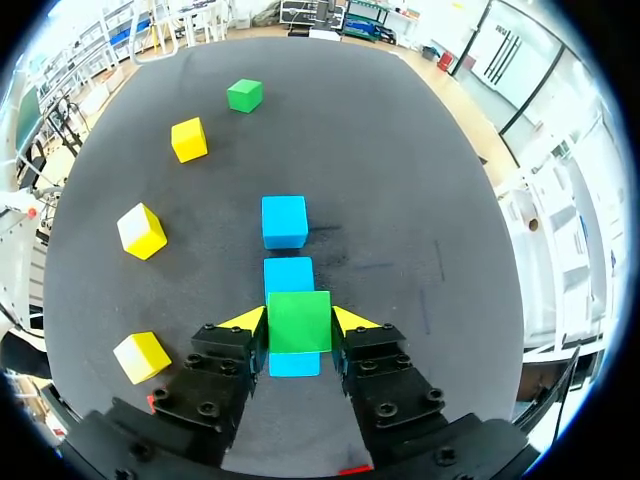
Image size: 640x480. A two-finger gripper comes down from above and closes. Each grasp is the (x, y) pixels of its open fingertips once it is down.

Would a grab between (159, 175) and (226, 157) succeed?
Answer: No

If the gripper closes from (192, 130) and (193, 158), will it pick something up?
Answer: Yes

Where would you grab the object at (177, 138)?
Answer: [[169, 153], [216, 136]]

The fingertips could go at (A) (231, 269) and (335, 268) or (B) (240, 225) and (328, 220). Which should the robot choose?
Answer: B

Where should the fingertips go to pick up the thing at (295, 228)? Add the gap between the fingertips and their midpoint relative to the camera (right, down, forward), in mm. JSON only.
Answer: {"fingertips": [[251, 228], [318, 226]], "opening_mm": 51, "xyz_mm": [-17, -4, 158]}

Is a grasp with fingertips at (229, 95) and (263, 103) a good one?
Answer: Yes

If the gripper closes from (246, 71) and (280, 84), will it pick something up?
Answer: No

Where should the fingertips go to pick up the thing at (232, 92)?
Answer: [[221, 102], [270, 97]]

